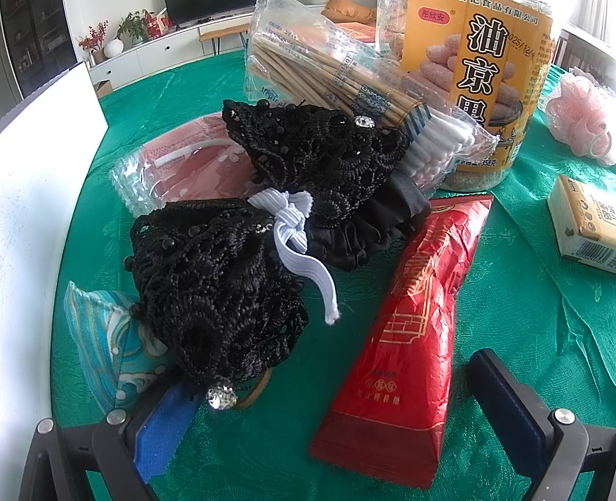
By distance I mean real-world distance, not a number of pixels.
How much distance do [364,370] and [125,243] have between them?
160 millimetres

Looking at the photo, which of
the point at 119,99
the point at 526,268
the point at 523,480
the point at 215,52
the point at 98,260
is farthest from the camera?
the point at 215,52

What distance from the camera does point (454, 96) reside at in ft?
0.401

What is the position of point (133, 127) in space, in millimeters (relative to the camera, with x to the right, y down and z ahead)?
(-202, -140, 285)

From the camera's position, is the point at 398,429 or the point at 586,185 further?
the point at 586,185

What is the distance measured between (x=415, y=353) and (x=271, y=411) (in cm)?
5.8

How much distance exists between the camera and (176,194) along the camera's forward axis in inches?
4.47

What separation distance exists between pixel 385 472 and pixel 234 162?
0.419ft

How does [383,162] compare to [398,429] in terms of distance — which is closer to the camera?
[398,429]

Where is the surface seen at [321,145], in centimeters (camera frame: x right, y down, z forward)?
(0.4, -3.6, 10.1)

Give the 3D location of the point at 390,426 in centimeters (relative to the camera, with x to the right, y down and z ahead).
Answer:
(2.4, 5.3, 7.8)

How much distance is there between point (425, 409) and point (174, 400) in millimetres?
76

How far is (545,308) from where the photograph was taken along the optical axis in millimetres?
115

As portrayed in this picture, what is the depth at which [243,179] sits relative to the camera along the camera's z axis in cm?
11.5

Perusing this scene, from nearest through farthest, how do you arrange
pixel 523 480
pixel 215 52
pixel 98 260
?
1. pixel 523 480
2. pixel 98 260
3. pixel 215 52

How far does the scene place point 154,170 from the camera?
11.5 cm

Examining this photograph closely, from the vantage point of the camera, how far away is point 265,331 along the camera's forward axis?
0.081 m

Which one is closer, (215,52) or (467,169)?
(467,169)

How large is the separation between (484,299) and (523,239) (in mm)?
54

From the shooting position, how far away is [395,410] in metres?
0.079

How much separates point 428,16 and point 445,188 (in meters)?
0.104

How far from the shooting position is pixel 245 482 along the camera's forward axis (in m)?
0.085

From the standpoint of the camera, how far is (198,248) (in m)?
0.075
